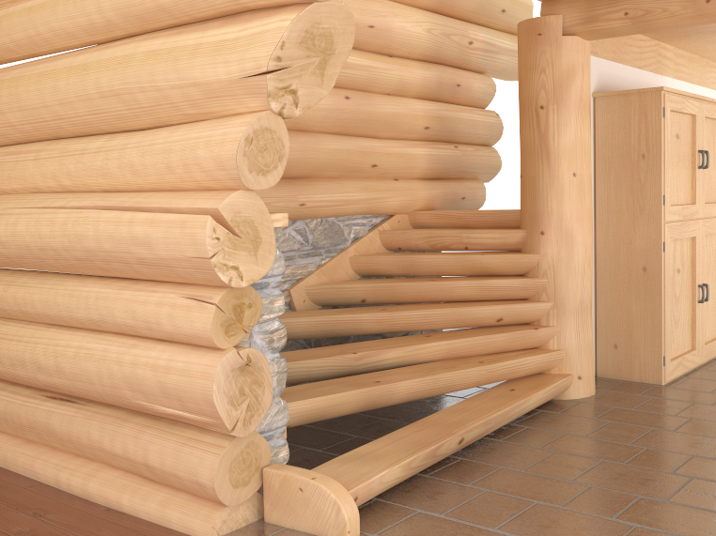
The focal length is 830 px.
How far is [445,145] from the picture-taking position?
741 cm

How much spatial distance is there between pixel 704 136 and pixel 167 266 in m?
5.31

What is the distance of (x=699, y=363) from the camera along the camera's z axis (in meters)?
7.38

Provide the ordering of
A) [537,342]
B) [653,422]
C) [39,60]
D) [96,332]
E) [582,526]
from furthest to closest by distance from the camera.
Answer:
[537,342] → [653,422] → [39,60] → [96,332] → [582,526]

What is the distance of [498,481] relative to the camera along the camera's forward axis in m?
4.61

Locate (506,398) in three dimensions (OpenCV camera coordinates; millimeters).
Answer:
(1008, 882, 5640)

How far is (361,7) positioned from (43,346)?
342 centimetres

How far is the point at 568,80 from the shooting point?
621 centimetres

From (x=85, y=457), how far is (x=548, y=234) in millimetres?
3621

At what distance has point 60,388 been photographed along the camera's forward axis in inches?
187

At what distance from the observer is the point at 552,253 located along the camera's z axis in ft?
20.7

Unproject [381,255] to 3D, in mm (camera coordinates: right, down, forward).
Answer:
(182, -97, 6540)

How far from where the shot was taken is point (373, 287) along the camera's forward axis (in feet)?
20.4

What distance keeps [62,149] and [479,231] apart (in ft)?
10.5

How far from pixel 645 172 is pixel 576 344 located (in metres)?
1.54

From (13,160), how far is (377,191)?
274cm

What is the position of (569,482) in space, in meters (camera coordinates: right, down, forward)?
(1.16, 1.17, 4.56)

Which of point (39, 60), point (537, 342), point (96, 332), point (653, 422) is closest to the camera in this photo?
point (96, 332)

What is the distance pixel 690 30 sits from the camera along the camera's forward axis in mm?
7501

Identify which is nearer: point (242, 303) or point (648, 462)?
point (242, 303)

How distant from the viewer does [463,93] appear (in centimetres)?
759

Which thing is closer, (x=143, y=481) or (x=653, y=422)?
(x=143, y=481)

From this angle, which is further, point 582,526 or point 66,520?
point 66,520
